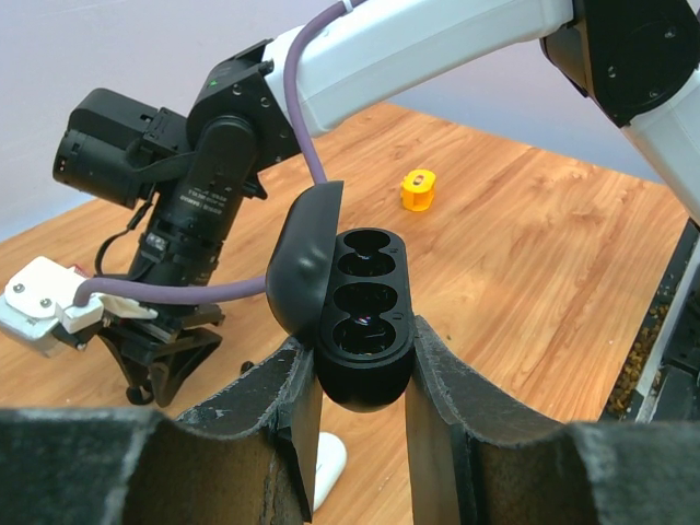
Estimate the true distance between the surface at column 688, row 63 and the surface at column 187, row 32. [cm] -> Roughly 68.3 centimeters.
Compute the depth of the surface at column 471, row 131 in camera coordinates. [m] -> Estimated at 0.848 meters.
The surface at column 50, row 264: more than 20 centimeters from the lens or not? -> yes
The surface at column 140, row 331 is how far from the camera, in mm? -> Close to 324 millimeters.
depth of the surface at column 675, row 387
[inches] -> It's about 16.9 inches away.
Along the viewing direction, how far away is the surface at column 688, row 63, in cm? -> I'd estimate 27.3 centimeters.
